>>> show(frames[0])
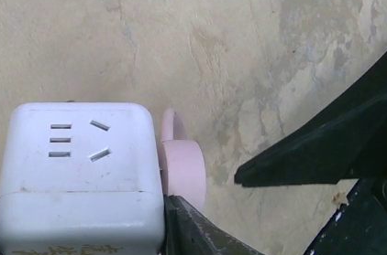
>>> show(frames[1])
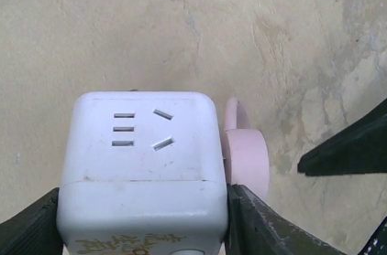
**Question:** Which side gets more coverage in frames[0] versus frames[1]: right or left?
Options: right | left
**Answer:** right

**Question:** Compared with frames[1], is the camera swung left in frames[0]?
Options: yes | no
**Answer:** no

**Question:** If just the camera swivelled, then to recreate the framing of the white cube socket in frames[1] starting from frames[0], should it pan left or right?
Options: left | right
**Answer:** left

